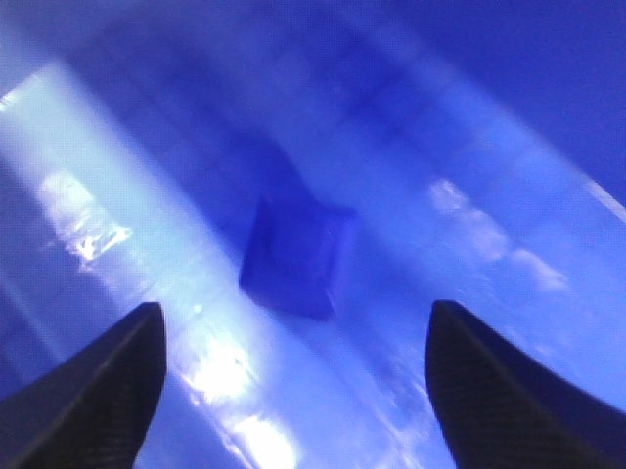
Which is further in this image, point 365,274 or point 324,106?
point 324,106

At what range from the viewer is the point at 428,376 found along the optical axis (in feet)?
0.381

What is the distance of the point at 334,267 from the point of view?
212 millimetres

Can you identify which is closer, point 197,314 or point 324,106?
point 197,314

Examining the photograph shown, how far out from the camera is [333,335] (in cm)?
27.4

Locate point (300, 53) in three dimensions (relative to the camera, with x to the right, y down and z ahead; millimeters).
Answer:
(0, -112, 337)

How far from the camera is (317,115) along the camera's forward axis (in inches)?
12.64

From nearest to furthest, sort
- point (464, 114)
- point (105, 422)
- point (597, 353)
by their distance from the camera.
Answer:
1. point (105, 422)
2. point (597, 353)
3. point (464, 114)

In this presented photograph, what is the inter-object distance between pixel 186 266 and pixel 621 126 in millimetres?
243

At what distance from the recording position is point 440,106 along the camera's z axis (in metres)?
0.317

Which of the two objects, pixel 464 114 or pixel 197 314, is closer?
pixel 197 314

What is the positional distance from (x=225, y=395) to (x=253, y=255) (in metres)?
0.098

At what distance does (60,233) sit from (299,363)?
16.7 cm

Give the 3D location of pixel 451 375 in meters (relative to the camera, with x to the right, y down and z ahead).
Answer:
(0.031, 0.034, 0.100)

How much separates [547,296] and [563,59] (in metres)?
0.131

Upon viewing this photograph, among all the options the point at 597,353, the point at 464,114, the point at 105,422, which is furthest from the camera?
the point at 464,114

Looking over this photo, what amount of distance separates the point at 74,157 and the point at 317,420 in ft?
0.729

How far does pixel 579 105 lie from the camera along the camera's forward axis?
0.245 metres

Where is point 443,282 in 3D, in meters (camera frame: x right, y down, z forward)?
(0.084, 0.041, 0.282)

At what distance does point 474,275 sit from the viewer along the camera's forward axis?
284mm

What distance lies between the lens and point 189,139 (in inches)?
12.53

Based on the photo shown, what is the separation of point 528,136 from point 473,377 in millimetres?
234

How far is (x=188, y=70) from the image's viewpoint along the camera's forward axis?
0.335m
